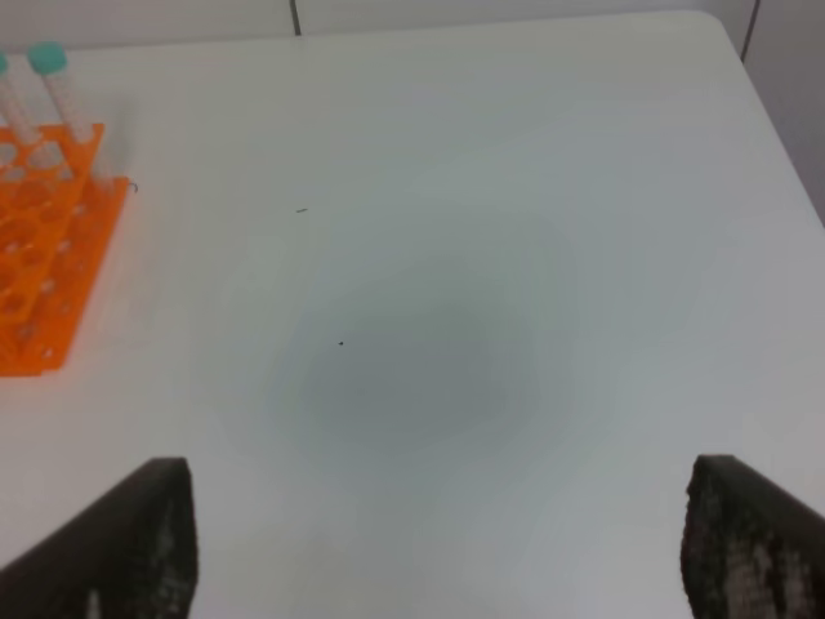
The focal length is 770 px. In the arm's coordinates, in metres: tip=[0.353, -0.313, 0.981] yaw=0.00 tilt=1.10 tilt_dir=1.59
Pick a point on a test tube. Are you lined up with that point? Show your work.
Test tube: at (47, 57)
Spot straight below the gripper: below the image
Offset right in the image ~ -0.222 m
Offset up in the image ~ 0.361 m
Image right, in the arm's axes = (cos(yaw), sin(yaw)) = (cos(0.00), sin(0.00)) = (1.000, 0.000)
Image up, in the arm's axes = (-sin(yaw), cos(yaw)) = (0.000, 1.000)
Move = offset right * image right + offset up * image up = -0.222 * (1.000, 0.000) + 0.361 * (0.000, 1.000) = (-0.222, 0.361) m
Goal = tip + move = (0.353, -0.313) + (-0.222, 0.361) = (0.131, 0.048) m
Length of the move = sqrt((-0.222)**2 + 0.361**2) = 0.424 m
Lined up (within 0.02 m)? 0.424 >= 0.02, so no
